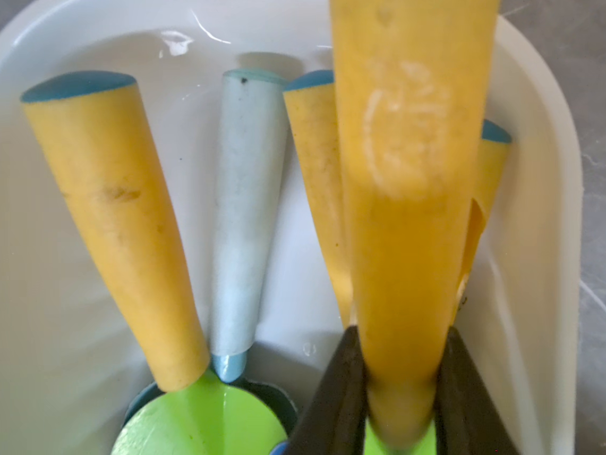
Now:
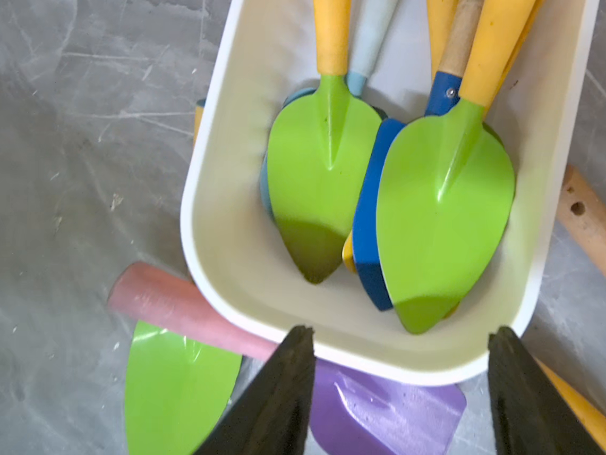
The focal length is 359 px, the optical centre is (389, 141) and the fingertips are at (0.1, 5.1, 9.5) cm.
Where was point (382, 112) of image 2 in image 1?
[279, 398]
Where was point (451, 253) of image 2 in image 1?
out of view
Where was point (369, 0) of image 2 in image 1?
[224, 249]
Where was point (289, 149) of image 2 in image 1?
out of view
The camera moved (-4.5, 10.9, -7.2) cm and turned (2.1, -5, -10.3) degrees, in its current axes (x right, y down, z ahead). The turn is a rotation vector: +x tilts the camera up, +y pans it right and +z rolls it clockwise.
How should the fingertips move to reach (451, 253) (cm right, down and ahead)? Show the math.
Match in image 1: out of view, so can't triangulate
Depth ≈ 19.0 cm
Right of the camera ≈ 3.3 cm
Down from the camera ≈ 5.5 cm
Offset = (right, down, depth) − fingertips = (3.3, 5.5, 19.0) − (0.1, 5.1, 9.5) = (3.2, 0.4, 9.5) cm
Between the fingers? no
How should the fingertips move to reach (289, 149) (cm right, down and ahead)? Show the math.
Match in image 1: out of view, so can't triangulate
Depth ≈ 21.2 cm
Right of the camera = (x − centre x) × depth / focal length = (289 − 389) × 21.2 / 359 = -5.9 cm
Down from the camera = (y − centre y) × depth / focal length = (149 − 141) × 21.2 / 359 = 0.5 cm
Offset = (right, down, depth) − fingertips = (-5.9, 0.5, 21.2) − (0.1, 5.1, 9.5) = (-6.0, -4.6, 11.7) cm
Between the fingers? no
